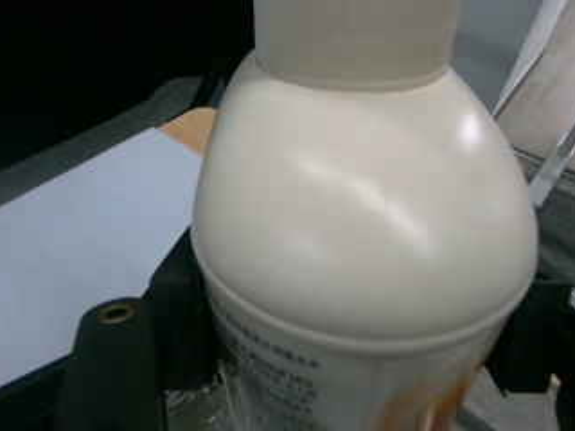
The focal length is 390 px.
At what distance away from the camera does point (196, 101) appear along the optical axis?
4.585 ft

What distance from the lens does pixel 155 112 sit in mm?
1515

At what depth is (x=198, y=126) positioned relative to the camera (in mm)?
479

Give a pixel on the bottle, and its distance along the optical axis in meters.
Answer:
(356,223), 0.055 meters

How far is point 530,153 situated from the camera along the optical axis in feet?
4.744

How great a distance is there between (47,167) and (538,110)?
6.360 feet

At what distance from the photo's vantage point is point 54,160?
1.359m

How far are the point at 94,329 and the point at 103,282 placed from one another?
0.910 ft

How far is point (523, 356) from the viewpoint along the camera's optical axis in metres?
0.074

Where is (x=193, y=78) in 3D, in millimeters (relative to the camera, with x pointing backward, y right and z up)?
(-1651, -393, 576)

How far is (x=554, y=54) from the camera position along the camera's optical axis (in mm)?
1972

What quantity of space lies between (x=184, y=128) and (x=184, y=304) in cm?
43.3

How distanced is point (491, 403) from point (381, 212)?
236 millimetres

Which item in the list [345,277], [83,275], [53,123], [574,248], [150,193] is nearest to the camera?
[345,277]

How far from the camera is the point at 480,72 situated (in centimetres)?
141.1

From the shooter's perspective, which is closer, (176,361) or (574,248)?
(176,361)

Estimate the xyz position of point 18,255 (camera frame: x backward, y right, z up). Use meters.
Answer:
(-0.332, -0.222, -0.033)
